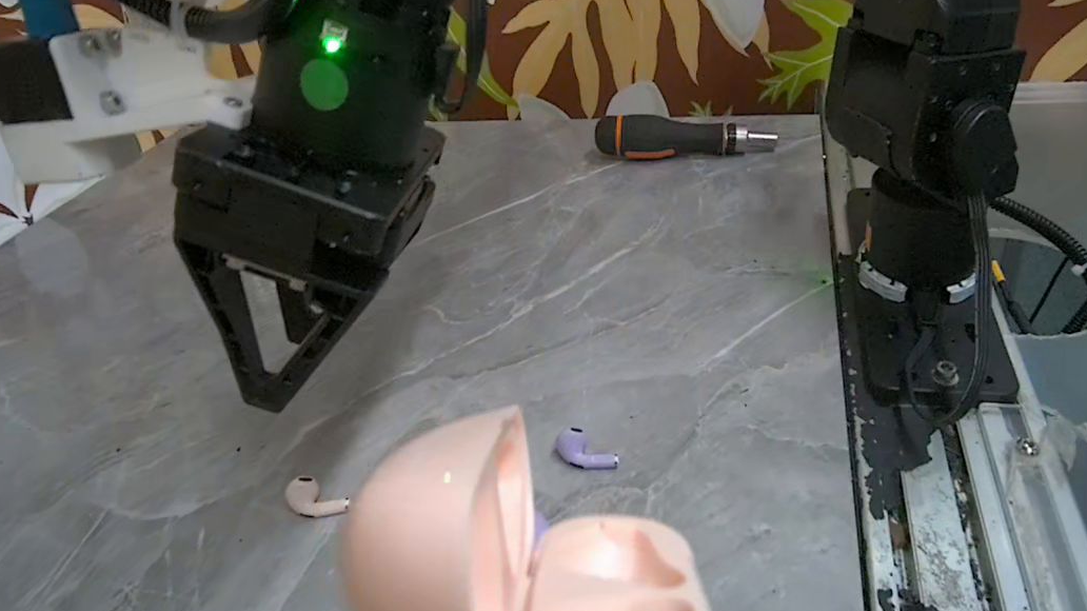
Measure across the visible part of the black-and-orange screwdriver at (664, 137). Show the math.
True size ~ 15.5 cm
Endpoints: (594, 137), (776, 137)
Apparent size = 776 - 594 = 182 px
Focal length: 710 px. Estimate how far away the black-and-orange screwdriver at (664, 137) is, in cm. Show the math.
Distance = focal length * true size / apparent size = 710 * 15.5 / 182 = 60.5 cm
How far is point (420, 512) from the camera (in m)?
0.069
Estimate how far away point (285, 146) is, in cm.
22.8
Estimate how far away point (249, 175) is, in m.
0.214
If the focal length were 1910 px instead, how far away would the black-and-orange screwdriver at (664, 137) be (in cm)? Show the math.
Distance = focal length * true size / apparent size = 1910 * 15.5 / 182 = 162.7 cm
